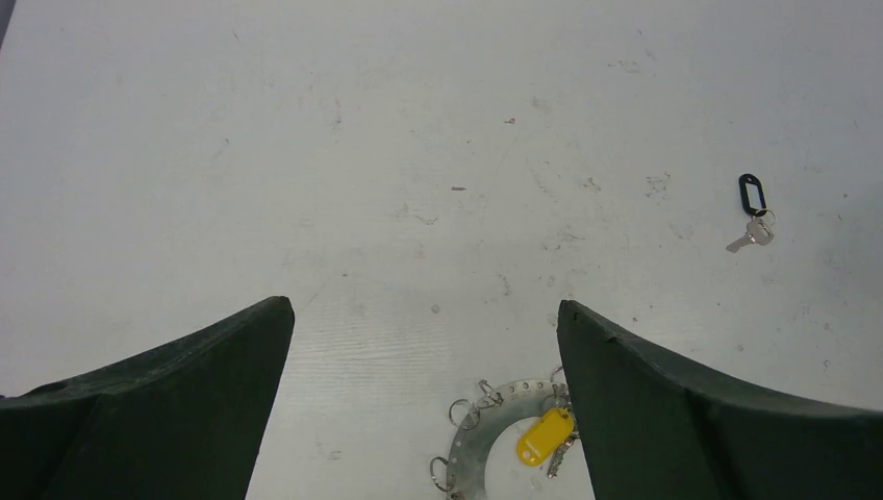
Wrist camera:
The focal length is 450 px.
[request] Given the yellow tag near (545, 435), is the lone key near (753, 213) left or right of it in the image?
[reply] Right
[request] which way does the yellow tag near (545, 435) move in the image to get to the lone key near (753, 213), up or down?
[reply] Up
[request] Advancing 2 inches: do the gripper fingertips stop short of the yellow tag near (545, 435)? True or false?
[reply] False
